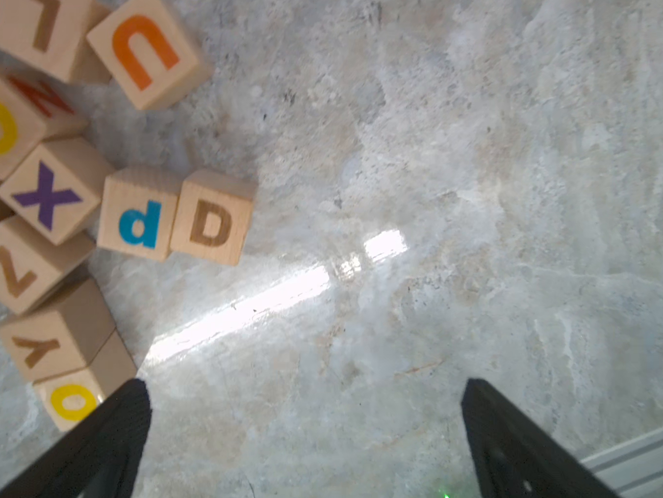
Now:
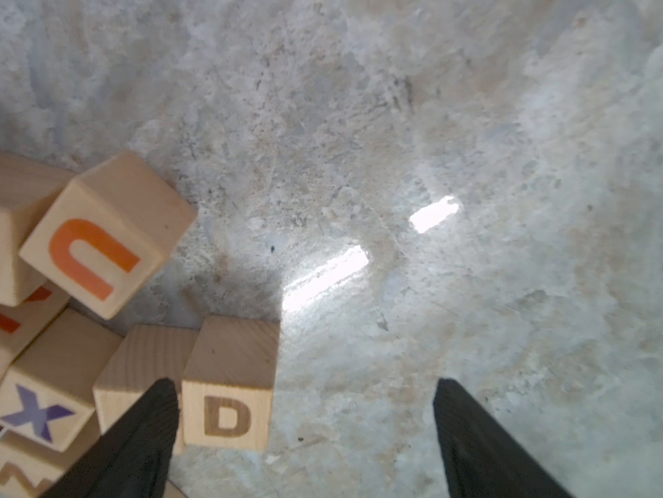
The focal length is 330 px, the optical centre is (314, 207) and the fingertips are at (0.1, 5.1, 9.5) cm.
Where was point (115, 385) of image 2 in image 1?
[124, 179]
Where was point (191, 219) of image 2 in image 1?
[209, 75]
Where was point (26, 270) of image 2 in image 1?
[85, 54]
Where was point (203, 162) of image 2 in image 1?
[227, 31]
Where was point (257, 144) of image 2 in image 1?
[269, 26]
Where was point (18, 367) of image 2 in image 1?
[46, 146]
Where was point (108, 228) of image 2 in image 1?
[163, 29]
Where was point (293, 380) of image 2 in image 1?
[259, 246]
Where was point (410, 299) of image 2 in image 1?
[361, 182]
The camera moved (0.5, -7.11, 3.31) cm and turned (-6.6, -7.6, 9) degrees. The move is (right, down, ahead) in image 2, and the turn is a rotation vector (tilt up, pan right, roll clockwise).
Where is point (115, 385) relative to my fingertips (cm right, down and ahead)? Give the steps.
Same point in image 1: (124, 179)
Lens distortion: small
Corrected for the turn = (124, 179) rotated by (6.6, 7.6, -9) degrees = (172, 169)
Shift in y = 169 - 385 = -216 px
Pixels from centre = 169 - 207 = -38 px
Depth = (focal length * move down - pixels from centre * move ahead) / shift = (330 * (-7.11) - (-38) * 3.31) / (-216) = (-2346.3 - (-125.78)) / (-216) = -2220.52 / (-216) = 10.3 cm
Right of the camera: about -6.2 cm
Down from the camera: about 5.2 cm
From the fingertips = (right, down, depth) - fingertips = (-6.2, 5.2, 10.3) - (0.1, 5.1, 9.5) = (-6.3, 0.1, 0.8) cm
Is that point where the fingertips would close? no
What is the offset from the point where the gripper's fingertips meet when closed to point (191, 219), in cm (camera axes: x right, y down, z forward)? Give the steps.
Same point in image 1: (209, 75)
Lens distortion: small
Corrected for the turn = (209, 75) rotated by (6.6, 7.6, -9) degrees = (229, 50)
Shift in y = 50 - 219 = -169 px
Pixels from centre = 50 - 207 = -157 px
Depth = (focal length * move down - pixels from centre * move ahead) / shift = (330 * (-7.11) - (-157) * 3.31) / (-169) = (-2346.3 - (-519.67)) / (-169) = -1826.63 / (-169) = 10.8 cm
Right of the camera = (x - centre x) * depth / focal length = (191 - 314) * 10.8 / 330 = -4.0 cm
Down from the camera = (y - centre y) * depth / focal length = (219 - 207) * 10.8 / 330 = 0.4 cm
From the fingertips = (right, down, depth) - fingertips = (-4.0, 0.4, 10.8) - (0.1, 5.1, 9.5) = (-4.1, -4.7, 1.3) cm
Is that point where the fingertips would close? no
